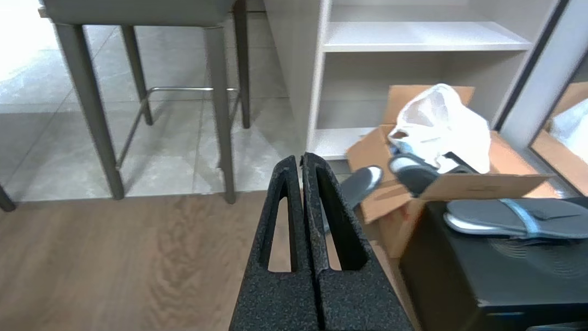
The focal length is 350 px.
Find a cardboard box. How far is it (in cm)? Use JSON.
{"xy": [582, 177], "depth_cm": 88.5}
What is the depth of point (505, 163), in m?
0.916
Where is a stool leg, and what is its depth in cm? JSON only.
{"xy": [70, 32], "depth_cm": 75.6}
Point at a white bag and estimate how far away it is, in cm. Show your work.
Location: (439, 128)
Endpoints: (404, 106), (488, 154)
Span in the image = sqrt((488 - 404)**2 + (154 - 106)**2) = 97 px
Real span ~ 24.1 cm
Depth = focal length * real span / span in the image = 350 * 24.1 / 97 = 87.0 cm
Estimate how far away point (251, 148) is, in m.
1.299
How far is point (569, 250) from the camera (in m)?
0.674
